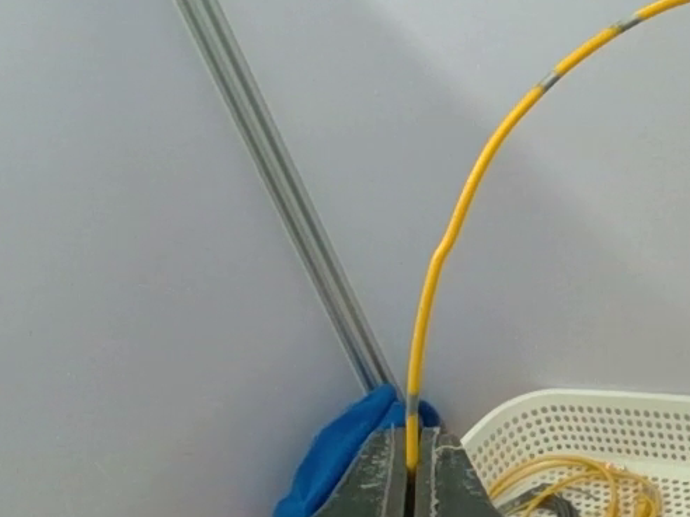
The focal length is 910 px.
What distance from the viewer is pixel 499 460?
100.6cm

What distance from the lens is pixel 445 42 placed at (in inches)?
34.29

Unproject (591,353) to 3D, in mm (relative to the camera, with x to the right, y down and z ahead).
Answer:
(265, 102, 948)

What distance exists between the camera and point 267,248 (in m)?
1.106

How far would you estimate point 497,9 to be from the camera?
2.680 feet

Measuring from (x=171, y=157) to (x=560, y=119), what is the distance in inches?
17.20

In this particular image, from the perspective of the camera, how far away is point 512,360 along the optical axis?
3.398 ft

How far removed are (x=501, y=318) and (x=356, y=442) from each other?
0.762 feet

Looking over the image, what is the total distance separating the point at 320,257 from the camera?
1138mm

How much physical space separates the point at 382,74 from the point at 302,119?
146mm

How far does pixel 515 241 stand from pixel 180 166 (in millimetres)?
383

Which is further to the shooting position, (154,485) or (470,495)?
(154,485)

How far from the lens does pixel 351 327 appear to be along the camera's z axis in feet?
3.837

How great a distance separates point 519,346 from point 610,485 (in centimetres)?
18.5

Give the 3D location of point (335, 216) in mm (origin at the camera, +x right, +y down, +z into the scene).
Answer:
(-9, -48, 1105)

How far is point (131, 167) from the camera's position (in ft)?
3.285

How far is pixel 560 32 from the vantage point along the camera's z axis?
78.7 cm

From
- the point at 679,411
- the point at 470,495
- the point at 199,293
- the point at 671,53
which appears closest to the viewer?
the point at 470,495

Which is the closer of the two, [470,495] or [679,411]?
[470,495]

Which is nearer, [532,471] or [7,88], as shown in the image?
[7,88]

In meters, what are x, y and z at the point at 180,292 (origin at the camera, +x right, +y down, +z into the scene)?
(-0.182, 0.040, 1.028)

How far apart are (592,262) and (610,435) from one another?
21.1 cm

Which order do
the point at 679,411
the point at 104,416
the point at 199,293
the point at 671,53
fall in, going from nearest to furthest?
the point at 671,53 < the point at 679,411 < the point at 104,416 < the point at 199,293
